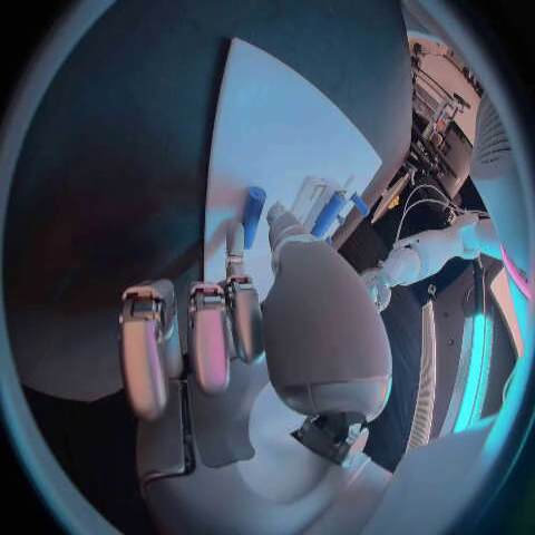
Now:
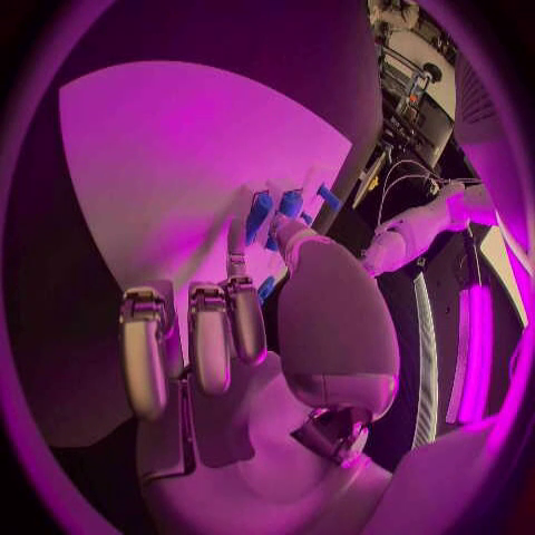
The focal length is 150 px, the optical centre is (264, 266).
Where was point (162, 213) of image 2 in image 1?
[259, 176]
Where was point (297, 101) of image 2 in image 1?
[354, 122]
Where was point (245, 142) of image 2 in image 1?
[320, 144]
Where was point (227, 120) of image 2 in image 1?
[315, 125]
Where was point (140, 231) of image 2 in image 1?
[240, 184]
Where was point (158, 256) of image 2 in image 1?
[242, 212]
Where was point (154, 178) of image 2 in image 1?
[265, 147]
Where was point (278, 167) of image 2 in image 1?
[332, 169]
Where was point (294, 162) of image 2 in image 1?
[342, 167]
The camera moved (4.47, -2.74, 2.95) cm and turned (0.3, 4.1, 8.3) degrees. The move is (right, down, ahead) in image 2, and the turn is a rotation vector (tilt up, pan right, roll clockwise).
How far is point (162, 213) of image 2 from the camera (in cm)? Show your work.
Same point in image 1: (259, 176)
Lens distortion: too large to triangulate
Estimated depth ≈ 8.0 cm
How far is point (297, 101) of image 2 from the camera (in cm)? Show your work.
Same point in image 1: (354, 122)
Lens distortion: too large to triangulate
Estimated depth ≈ 10.0 cm
